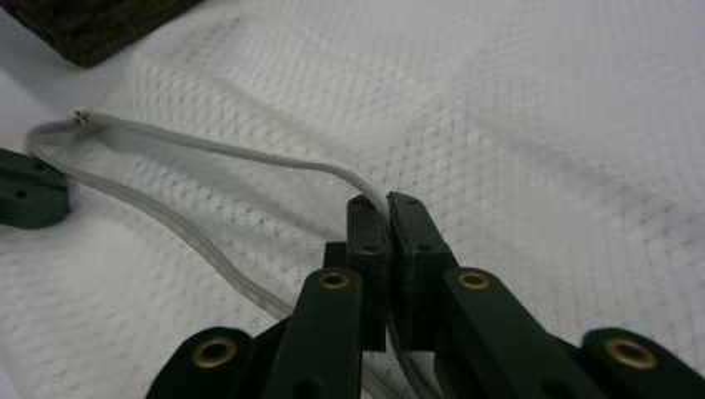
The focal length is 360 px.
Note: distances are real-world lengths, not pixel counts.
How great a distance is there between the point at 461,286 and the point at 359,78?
0.436 feet

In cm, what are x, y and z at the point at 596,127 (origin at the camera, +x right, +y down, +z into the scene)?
(10.2, -3.0, 15.0)

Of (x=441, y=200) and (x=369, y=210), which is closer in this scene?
(x=369, y=210)

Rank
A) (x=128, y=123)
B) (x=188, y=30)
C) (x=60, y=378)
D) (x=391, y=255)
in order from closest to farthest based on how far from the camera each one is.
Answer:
1. (x=391, y=255)
2. (x=60, y=378)
3. (x=128, y=123)
4. (x=188, y=30)

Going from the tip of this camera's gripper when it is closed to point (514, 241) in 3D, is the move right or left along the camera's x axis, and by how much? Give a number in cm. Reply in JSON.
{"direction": "right", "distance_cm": 4.9}

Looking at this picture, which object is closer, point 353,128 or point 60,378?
point 60,378

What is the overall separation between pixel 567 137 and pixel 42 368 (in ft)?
0.68

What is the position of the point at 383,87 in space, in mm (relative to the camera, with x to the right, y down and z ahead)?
(15, -53, 172)

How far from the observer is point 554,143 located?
0.15m

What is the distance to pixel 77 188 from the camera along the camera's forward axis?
0.486 ft

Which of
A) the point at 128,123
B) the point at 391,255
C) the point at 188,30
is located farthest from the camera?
the point at 188,30

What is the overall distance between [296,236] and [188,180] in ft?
0.18

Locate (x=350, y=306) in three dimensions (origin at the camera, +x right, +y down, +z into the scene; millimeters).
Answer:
(0, 19, 63)

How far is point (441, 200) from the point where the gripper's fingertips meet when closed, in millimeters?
37

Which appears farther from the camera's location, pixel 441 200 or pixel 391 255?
pixel 441 200

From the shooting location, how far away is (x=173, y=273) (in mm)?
112

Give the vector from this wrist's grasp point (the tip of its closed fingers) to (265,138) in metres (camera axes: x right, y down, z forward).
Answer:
(-0.040, -0.029, 0.020)

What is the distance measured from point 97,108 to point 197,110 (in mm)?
66

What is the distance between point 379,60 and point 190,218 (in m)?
0.12

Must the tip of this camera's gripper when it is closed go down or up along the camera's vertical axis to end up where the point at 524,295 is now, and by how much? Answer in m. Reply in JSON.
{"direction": "down", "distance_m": 0.025}

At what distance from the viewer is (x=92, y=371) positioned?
11.5 cm

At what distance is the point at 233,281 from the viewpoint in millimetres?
104

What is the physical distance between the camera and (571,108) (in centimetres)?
15.6

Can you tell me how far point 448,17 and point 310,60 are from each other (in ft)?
0.26

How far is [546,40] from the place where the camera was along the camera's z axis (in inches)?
7.08

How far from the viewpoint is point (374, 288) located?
0.255 feet

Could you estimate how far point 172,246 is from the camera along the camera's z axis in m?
0.12
